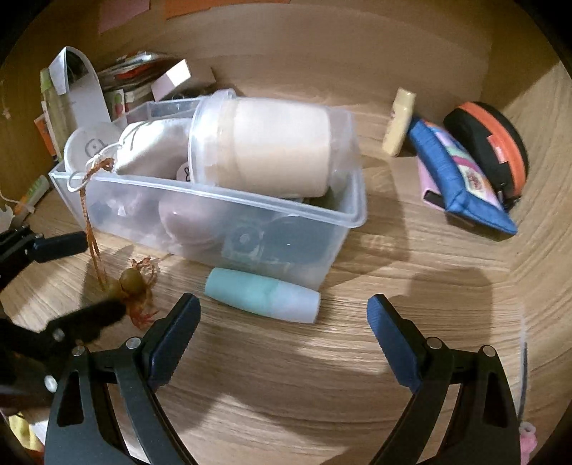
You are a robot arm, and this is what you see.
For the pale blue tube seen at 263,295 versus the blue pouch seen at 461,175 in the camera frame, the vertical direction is down.
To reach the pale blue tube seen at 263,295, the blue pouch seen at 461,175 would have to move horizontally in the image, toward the left.
